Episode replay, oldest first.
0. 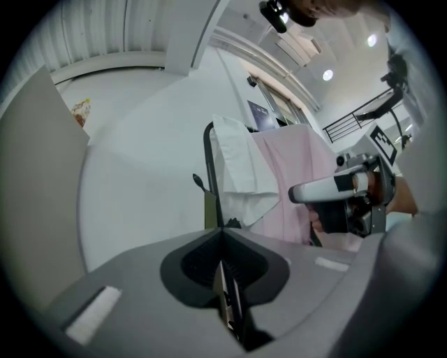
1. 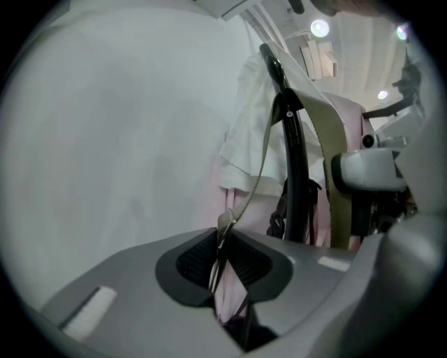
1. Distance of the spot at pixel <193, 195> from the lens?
~0.233 meters
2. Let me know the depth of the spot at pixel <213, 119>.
~0.271 meters
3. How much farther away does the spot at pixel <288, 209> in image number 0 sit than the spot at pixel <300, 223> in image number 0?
~0.037 meters
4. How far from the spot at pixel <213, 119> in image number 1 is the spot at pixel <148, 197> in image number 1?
~0.255 meters
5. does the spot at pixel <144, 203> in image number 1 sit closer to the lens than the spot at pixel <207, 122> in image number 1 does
yes
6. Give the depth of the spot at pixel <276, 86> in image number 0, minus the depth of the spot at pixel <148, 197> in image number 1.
2.646 meters
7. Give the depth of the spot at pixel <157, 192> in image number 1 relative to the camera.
~0.200 meters
